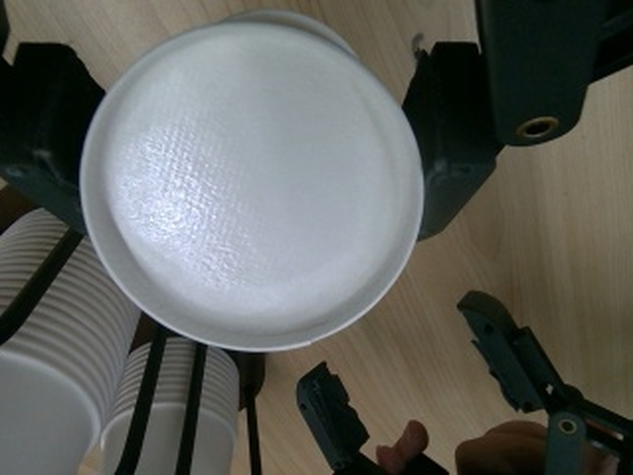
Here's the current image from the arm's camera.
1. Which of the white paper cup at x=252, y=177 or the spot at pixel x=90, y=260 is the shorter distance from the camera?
The white paper cup at x=252, y=177.
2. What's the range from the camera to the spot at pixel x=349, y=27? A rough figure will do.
20 centimeters.
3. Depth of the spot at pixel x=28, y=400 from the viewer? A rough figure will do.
13 centimeters.
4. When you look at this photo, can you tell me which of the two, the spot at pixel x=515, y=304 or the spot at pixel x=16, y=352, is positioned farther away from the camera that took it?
The spot at pixel x=515, y=304.
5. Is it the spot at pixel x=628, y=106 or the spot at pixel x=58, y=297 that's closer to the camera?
The spot at pixel x=58, y=297.
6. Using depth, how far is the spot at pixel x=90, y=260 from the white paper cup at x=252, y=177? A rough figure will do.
14 centimeters.
